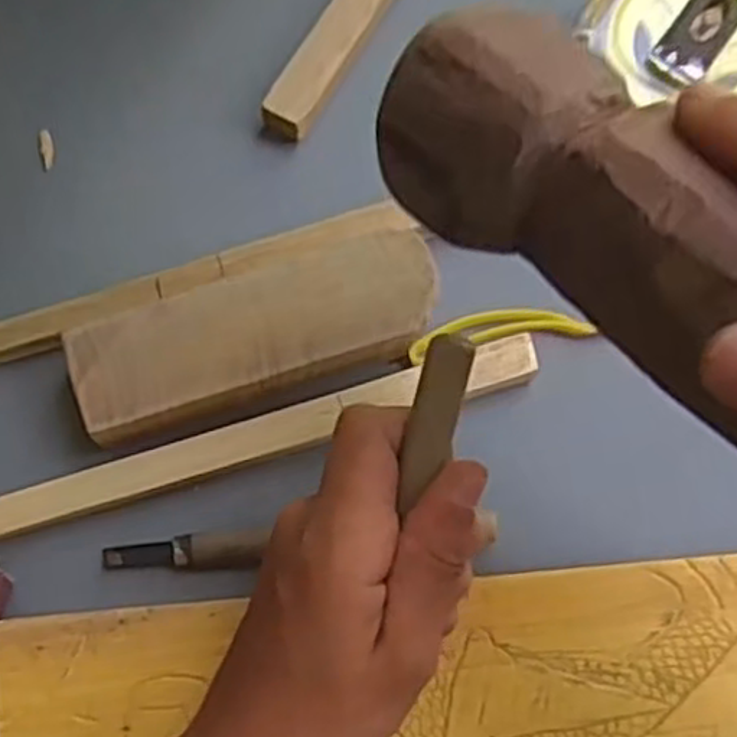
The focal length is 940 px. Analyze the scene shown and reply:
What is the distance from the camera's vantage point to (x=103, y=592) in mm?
310

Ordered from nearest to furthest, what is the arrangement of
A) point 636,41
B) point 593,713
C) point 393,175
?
point 393,175
point 593,713
point 636,41

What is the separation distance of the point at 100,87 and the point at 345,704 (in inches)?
9.66

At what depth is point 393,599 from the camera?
0.786 ft

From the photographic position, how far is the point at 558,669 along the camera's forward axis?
11.45 inches

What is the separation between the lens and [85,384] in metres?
0.301

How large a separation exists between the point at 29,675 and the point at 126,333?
0.116 m

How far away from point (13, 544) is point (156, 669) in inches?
2.82

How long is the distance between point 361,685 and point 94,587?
122 millimetres

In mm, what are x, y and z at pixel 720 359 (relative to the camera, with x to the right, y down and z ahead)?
(60, 0, 177)

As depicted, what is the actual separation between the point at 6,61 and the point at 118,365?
0.135 meters

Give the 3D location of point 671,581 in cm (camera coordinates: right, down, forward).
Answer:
(9.3, 6.8, 30.0)

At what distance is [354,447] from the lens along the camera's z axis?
0.243m

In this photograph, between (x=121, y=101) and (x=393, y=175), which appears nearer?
(x=393, y=175)

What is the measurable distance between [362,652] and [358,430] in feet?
0.186

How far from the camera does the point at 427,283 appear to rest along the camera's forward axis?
0.313m

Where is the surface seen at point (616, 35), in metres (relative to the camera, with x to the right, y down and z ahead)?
(0.077, -0.102, 0.338)

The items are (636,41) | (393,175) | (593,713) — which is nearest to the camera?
(393,175)

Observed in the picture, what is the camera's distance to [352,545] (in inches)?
9.25

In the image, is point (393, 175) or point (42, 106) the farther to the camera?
point (42, 106)

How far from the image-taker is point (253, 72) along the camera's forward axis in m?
0.364

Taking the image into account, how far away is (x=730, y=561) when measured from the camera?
0.301 m
